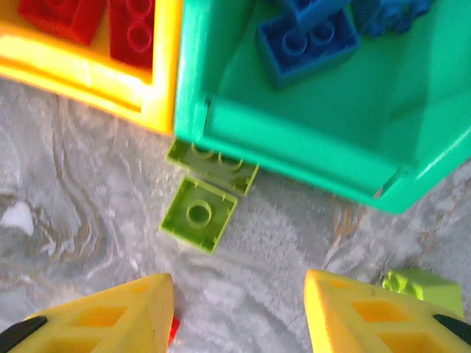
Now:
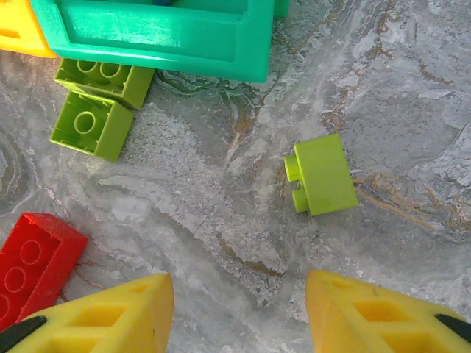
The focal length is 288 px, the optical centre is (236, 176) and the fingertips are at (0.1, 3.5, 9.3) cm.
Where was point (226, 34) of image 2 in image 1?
[381, 176]
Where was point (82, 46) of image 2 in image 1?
[213, 140]
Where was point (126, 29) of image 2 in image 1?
[274, 141]
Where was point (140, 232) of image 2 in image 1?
[233, 317]
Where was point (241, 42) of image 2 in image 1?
[396, 190]
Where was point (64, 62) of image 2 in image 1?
[176, 140]
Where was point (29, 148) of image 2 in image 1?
[108, 209]
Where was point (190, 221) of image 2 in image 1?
[284, 314]
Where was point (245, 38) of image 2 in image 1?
[402, 189]
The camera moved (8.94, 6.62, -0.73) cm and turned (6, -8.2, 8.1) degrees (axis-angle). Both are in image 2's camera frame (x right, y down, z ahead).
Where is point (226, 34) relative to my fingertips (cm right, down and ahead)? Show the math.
Match in image 1: (381, 176)
Lens distortion: small
With the camera's turn undone = (381, 176) rotated by (-6, 8.2, -8.1) degrees = (438, 182)
Shift in x = 438 - 226 = 212 px
Pixels from centre = 438 - 236 = 202 px
Depth = (focal length * move right - pixels from centre * move ahead) / shift = (288 * 8.94 - 202 * (-0.73)) / 212 = (2574.72 - (-147.46)) / 212 = 2722.18 / 212 = 12.8 cm
Right of the camera = (x - centre x) * depth / focal length = (226 - 236) * 12.8 / 288 = -0.4 cm
Down from the camera = (y - centre y) * depth / focal length = (34 - 176) * 12.8 / 288 = -6.3 cm
From the fingertips = (right, down, depth) - fingertips = (-0.4, -6.3, 12.8) - (0.1, 3.5, 9.3) = (-0.5, -9.8, 3.5) cm
Would closing now pinch that exact spot? no
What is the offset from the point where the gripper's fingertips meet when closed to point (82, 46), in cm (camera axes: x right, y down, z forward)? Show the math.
Match in image 1: (213, 140)
Lens distortion: small
With the camera's turn undone = (213, 140) rotated by (-6, 8.2, -8.1) degrees = (252, 171)
Shift in x = 252 - 82 = 170 px
Pixels from centre = 252 - 236 = 16 px
Depth = (focal length * move right - pixels from centre * move ahead) / shift = (288 * 8.94 - 16 * (-0.73)) / 170 = (2574.72 - (-11.68)) / 170 = 2586.4 / 170 = 15.2 cm
Right of the camera: about -8.3 cm
Down from the camera: about -7.0 cm
From the fingertips = (right, down, depth) - fingertips = (-8.3, -7.0, 15.2) - (0.1, 3.5, 9.3) = (-8.4, -10.5, 5.9) cm
Would closing now pinch that exact spot? no
